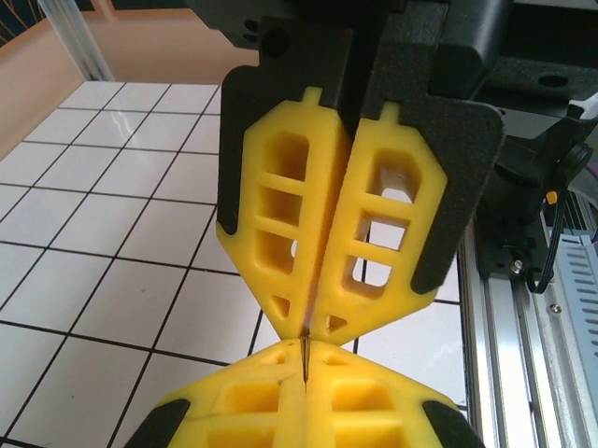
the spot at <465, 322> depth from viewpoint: 36.2 cm.
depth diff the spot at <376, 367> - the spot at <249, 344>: -29.0 cm.
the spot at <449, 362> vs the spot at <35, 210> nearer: The spot at <449, 362>.
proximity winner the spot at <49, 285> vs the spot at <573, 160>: The spot at <573, 160>.
